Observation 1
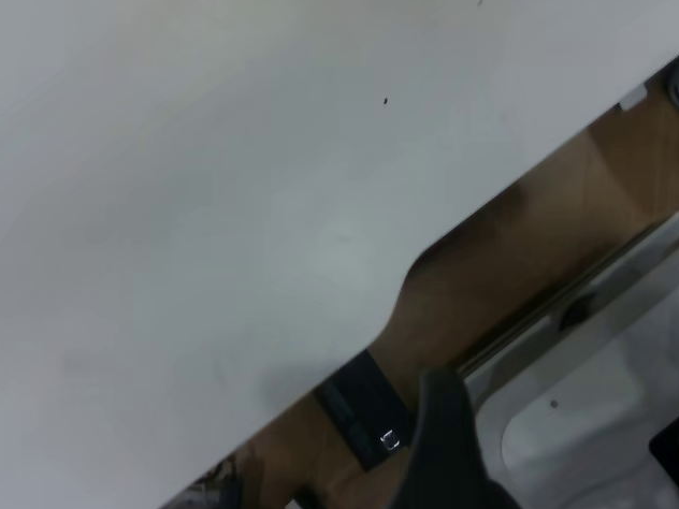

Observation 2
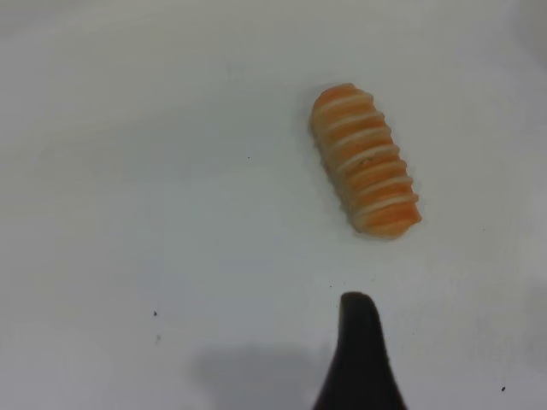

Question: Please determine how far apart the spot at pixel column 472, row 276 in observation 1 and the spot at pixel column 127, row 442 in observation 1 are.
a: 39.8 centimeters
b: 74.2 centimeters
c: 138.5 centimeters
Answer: b

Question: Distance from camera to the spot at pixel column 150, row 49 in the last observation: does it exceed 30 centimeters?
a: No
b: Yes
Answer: b

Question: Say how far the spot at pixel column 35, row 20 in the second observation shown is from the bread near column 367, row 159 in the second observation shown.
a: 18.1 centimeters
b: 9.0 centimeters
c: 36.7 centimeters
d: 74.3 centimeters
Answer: c

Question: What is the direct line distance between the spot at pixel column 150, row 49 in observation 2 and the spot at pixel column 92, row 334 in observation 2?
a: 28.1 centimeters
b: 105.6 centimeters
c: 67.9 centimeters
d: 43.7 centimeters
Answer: a

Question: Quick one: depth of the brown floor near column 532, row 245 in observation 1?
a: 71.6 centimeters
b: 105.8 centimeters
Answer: b

